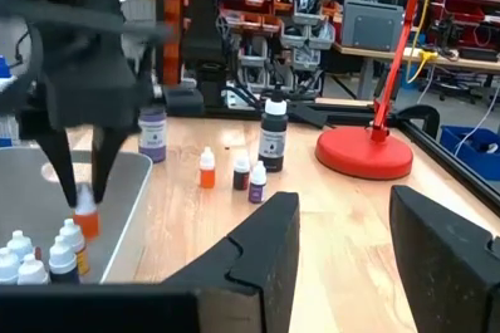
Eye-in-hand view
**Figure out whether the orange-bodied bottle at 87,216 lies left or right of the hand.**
Left, judging by the image.

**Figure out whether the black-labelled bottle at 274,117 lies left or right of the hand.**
Left, judging by the image.

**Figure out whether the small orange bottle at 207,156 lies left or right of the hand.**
Left, judging by the image.

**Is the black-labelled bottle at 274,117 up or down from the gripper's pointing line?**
Go down.

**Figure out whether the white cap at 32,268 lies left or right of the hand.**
Left, judging by the image.

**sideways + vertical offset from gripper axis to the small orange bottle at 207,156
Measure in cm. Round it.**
It's 13 cm left and 14 cm down in the gripper's frame.

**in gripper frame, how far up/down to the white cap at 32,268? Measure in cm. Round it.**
For the arm to point straight at the white cap at 32,268, its up/down shift in the tool frame is 13 cm down.

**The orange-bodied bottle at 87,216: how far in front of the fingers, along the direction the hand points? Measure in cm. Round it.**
That'd be 19 cm.

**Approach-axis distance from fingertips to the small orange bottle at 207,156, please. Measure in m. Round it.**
Around 0.34 m to go.

